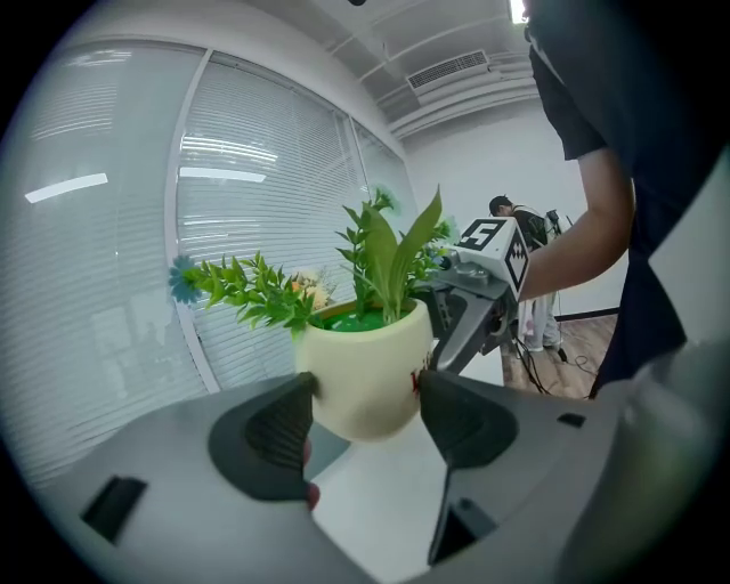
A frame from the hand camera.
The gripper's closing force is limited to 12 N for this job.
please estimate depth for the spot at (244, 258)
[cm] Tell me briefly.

About 48.5 cm from the camera.

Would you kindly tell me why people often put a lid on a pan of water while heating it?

A lid traps heat and steam, so the water comes to the boil faster.

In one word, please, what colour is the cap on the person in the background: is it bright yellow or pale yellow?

Black

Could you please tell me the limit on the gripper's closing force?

The gripper's closing force is limited to 12 N.

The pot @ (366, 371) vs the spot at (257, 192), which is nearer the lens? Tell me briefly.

The pot @ (366, 371) is closer to the camera.

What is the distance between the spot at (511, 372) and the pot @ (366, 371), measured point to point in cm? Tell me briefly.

That's roughly 194.7 cm.

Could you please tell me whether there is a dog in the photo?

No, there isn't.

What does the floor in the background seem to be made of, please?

The floor seems to be made of wood or a wood-look material.

